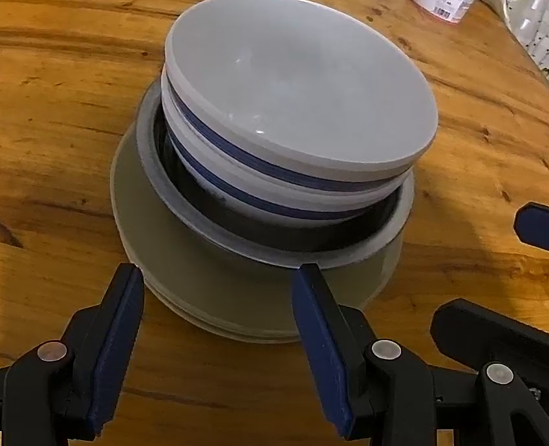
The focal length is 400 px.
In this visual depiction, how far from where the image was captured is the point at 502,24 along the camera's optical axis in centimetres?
60.0

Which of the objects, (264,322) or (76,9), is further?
(76,9)

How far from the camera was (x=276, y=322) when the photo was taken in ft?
0.513

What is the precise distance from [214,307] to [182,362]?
0.038 metres

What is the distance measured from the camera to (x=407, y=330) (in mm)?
207

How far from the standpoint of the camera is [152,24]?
294 mm

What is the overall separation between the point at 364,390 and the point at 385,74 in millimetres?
134

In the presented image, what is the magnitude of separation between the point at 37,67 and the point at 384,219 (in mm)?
253

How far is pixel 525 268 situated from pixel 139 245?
0.270 m

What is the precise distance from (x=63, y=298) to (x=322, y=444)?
0.455 ft

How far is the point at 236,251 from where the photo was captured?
13.2 cm

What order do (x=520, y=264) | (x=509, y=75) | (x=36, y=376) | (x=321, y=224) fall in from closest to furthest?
(x=36, y=376) < (x=321, y=224) < (x=520, y=264) < (x=509, y=75)

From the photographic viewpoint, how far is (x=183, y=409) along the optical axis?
15.7 cm

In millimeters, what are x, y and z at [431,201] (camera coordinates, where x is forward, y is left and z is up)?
(265, -111, 12)

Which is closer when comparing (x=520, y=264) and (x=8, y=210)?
(x=8, y=210)

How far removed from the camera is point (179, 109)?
12.4cm

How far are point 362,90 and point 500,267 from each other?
0.181 meters

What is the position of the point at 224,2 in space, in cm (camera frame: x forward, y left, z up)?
(15.4, 2.0, 9.7)

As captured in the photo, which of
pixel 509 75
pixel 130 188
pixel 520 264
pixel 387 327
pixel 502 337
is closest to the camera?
pixel 502 337

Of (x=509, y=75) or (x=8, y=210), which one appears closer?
(x=8, y=210)

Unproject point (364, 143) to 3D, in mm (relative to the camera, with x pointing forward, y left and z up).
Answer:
(125, -30, 25)

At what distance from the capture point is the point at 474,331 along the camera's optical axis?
99 mm

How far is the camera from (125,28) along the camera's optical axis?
0.923ft
